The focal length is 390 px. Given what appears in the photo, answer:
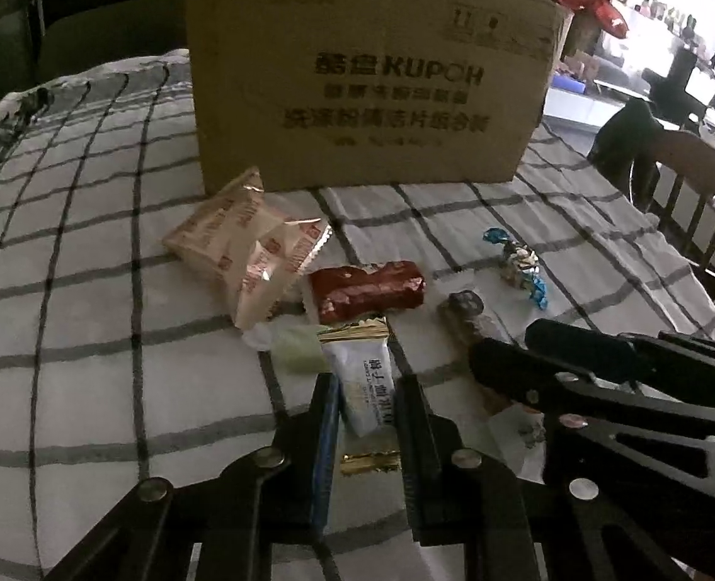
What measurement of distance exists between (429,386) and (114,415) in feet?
0.448

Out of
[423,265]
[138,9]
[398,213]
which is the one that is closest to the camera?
[423,265]

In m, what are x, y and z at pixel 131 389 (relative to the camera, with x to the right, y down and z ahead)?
(-0.098, 0.043, 0.143)

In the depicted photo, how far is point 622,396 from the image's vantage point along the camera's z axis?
8.5cm

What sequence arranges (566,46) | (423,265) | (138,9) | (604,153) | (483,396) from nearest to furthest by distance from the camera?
(483,396) < (423,265) < (604,153) < (138,9) < (566,46)

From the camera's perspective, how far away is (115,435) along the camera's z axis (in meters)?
0.128

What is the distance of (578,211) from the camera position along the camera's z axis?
0.895ft

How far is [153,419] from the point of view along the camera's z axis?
0.449ft

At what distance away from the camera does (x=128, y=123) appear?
1.017 ft

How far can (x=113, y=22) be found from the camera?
0.468 metres

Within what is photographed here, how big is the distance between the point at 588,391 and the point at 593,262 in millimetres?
176

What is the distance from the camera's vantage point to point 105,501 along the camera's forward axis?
0.360 ft

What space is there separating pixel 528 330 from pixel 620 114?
426mm

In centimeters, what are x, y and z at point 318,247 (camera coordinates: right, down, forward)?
(-1.9, -2.1, 18.6)

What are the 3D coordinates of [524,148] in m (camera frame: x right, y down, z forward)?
(0.125, -0.107, 0.258)

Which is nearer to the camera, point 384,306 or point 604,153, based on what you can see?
point 384,306

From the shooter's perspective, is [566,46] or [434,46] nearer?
[434,46]

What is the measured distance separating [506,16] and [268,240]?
0.612 ft

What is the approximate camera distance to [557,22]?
0.581 ft

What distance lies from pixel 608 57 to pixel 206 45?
10.400 feet

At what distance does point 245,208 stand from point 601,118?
288.2cm

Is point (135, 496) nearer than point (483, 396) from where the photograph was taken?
Yes

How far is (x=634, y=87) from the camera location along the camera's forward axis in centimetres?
229.9
